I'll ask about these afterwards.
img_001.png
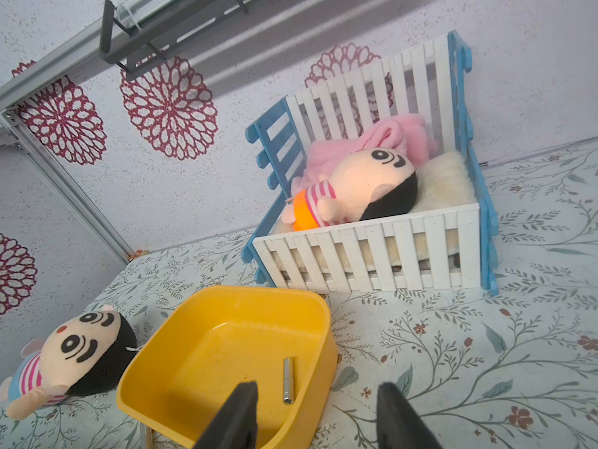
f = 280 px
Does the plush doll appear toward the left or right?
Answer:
left
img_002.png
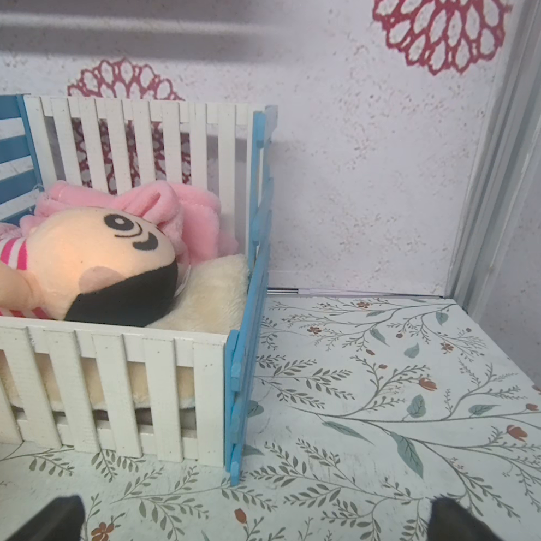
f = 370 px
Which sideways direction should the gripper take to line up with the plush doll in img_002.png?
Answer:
left
